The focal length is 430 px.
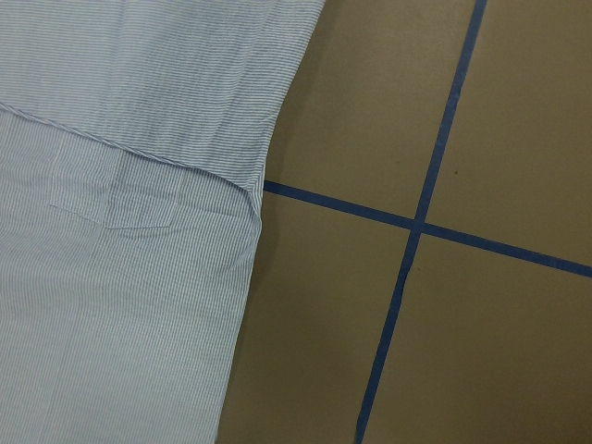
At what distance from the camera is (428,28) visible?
392 mm

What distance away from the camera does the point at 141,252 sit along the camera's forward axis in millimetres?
387

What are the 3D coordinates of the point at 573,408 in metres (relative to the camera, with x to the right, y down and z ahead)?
(0.262, 0.178, 0.403)

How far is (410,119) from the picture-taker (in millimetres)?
394

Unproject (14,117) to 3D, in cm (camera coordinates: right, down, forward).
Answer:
(-25.5, -9.4, 38.5)

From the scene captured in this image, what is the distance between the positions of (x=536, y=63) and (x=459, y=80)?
7.4cm

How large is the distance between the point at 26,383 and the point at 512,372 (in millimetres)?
453

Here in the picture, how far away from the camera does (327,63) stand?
393 mm

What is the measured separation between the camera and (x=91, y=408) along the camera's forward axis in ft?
1.30

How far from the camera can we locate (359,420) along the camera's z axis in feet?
1.31

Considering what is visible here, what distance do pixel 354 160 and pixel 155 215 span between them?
7.42 inches

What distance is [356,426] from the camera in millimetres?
401

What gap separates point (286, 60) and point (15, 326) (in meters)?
0.34

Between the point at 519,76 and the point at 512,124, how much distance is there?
0.147 feet

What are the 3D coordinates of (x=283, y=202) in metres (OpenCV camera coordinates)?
(-0.013, -0.017, 0.395)

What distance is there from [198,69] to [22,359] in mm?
311

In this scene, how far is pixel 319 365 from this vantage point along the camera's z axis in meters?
0.40

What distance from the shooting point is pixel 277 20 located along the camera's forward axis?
1.255ft
